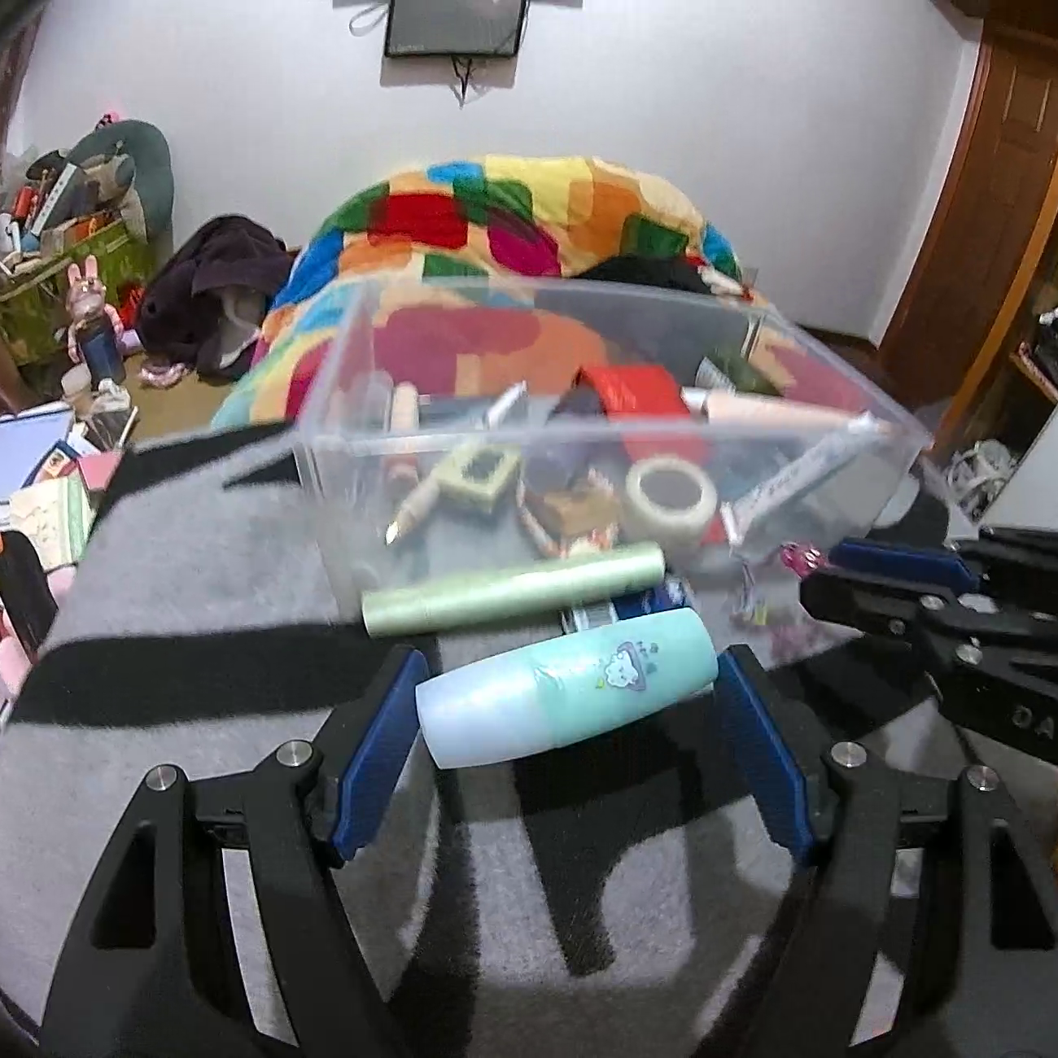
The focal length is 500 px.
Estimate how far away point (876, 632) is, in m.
0.130
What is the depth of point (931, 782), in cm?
6.3
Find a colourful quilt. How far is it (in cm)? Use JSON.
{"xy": [524, 212], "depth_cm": 72.3}
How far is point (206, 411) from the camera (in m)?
0.623
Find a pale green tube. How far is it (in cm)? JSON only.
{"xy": [515, 587], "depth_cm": 16.5}
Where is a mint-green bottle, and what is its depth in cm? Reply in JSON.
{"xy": [564, 699], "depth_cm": 10.2}
